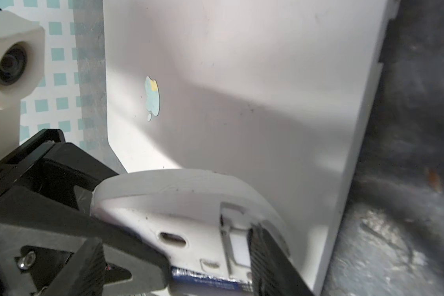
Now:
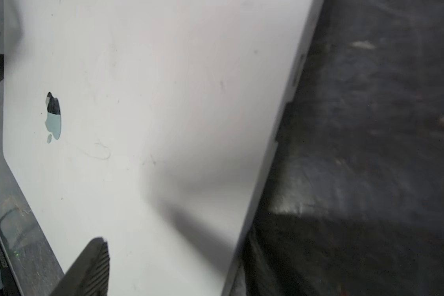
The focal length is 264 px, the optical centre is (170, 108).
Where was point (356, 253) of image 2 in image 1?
[441, 131]
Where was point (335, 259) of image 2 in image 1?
[419, 143]
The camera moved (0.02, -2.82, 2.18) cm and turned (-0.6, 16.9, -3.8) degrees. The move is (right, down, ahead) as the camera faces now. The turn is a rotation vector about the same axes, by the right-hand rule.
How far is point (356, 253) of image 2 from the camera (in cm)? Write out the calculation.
Match in image 1: (441, 131)
Lens distortion: small, but non-square pixels can throw off triangulation
Depth by eye ≈ 7.4 cm
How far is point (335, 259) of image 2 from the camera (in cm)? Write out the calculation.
Match in image 1: (419, 143)
Lens distortion: small, but non-square pixels can throw off triangulation
Depth by eye ≈ 7.8 cm
